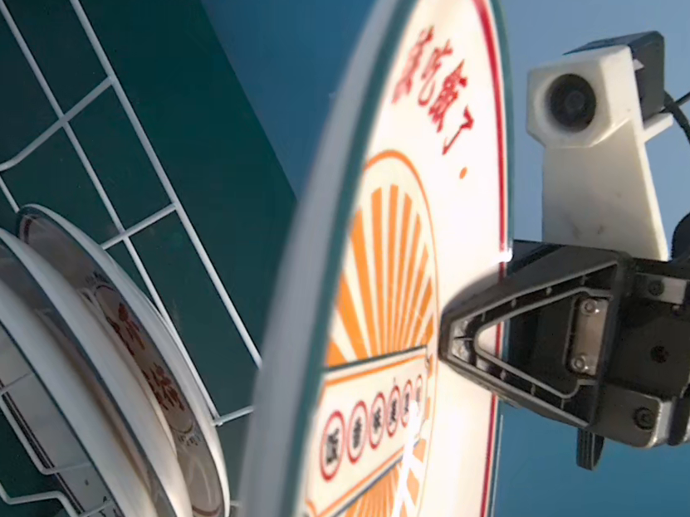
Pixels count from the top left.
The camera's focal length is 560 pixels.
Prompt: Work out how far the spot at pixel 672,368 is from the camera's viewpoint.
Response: It's about 222 mm away.

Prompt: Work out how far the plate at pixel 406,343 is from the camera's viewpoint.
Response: It's about 169 mm away.

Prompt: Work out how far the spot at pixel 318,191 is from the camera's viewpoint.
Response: It's about 80 mm away.

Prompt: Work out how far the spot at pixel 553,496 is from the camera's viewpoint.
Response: It's about 804 mm away.

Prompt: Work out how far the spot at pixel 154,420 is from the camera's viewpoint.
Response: It's about 213 mm away.

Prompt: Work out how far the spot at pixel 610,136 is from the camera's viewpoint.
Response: It's about 224 mm away.

